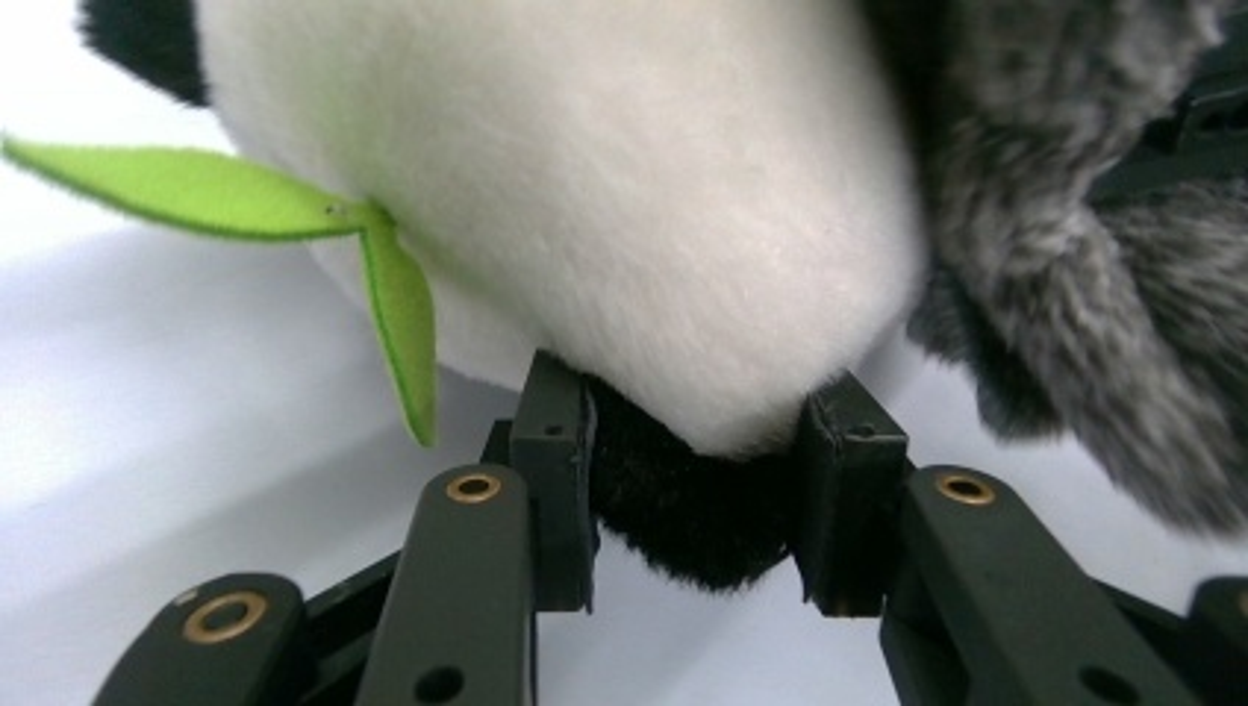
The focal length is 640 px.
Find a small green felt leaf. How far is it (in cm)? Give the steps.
Position in the image: (401, 298)
Edges: (386, 225), (429, 441)
Span in the image = sqrt((429 - 386)^2 + (441 - 225)^2) = 220 px
Real span ≈ 3.5 cm
Depth = focal length * real span / span in the image = 640 * 3.5 / 220 = 10.2 cm
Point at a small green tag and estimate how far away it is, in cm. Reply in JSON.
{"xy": [278, 207], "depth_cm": 7.8}
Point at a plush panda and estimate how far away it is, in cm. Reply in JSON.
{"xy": [696, 183], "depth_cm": 8.9}
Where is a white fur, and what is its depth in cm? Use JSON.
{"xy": [625, 154], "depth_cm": 8.3}
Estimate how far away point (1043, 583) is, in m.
0.055
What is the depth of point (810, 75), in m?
0.090
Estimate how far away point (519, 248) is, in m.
0.084
